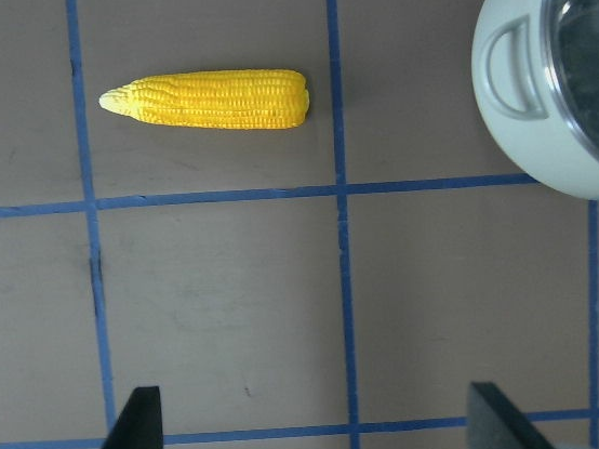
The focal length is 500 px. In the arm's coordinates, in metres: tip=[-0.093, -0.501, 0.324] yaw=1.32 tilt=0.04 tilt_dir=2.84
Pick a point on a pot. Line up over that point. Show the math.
Pot: at (543, 43)
Where the gripper would land: (283, 252)
Offset right in the picture ~ 0.169 m
Offset up in the picture ~ 0.157 m
Picture right, in the arm's axes = (cos(yaw), sin(yaw)) = (cos(1.32), sin(1.32)) = (0.248, 0.969)
Picture up, in the arm's axes = (-sin(yaw), cos(yaw)) = (-0.969, 0.248)
Move = offset right * picture right + offset up * picture up = 0.169 * (0.248, 0.969) + 0.157 * (-0.969, 0.248) = (-0.110, 0.203) m
New position = tip + move = (-0.093, -0.501) + (-0.110, 0.203) = (-0.203, -0.298) m
Length of the move = sqrt((-0.110)**2 + 0.203**2) = 0.231 m
Already lined up (within 0.02 m)? 0.231 >= 0.02, so no
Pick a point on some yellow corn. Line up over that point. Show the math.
Yellow corn: at (233, 100)
Where the gripper would land: (283, 252)
Offset right in the picture ~ -0.043 m
Offset up in the picture ~ 0.138 m
Picture right, in the arm's axes = (cos(yaw), sin(yaw)) = (cos(1.32), sin(1.32)) = (0.248, 0.969)
Picture up, in the arm's axes = (-sin(yaw), cos(yaw)) = (-0.969, 0.248)
Move = offset right * picture right + offset up * picture up = -0.043 * (0.248, 0.969) + 0.138 * (-0.969, 0.248) = (-0.144, -0.007) m
New position = tip + move = (-0.093, -0.501) + (-0.144, -0.007) = (-0.237, -0.508) m
Length of the move = sqrt((-0.144)**2 + (-0.007)**2) = 0.144 m
Already lined up (within 0.02 m)? 0.144 >= 0.02, so no
